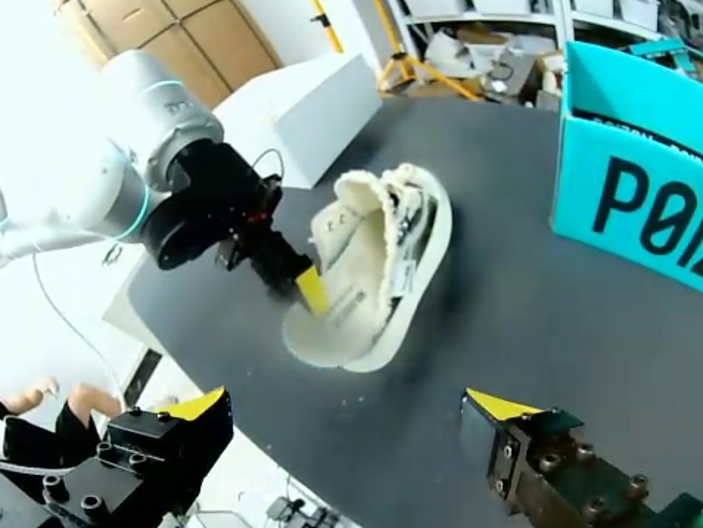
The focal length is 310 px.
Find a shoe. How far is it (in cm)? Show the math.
Location: (373, 245)
Opposite edges: (311, 240), (423, 294)
Size in the image = sqrt((423 - 311)**2 + (294 - 240)**2) = 124 px
Actual size ~ 12.4 cm
Depth = focal length * actual size / size in the image = 310 * 12.4 / 124 = 31.0 cm
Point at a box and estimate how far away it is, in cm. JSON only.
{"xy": [305, 109], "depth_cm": 44.6}
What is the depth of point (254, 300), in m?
0.426
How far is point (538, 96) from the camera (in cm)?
125.1
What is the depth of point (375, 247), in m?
0.304
